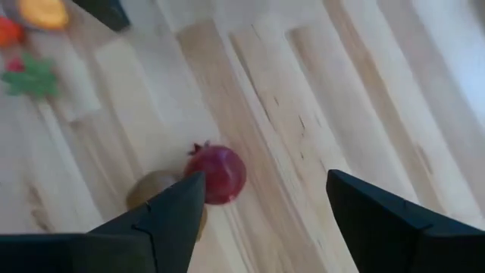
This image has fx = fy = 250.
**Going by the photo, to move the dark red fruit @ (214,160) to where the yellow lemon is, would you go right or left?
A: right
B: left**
B

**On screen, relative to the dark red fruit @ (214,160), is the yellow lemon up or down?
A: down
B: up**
B

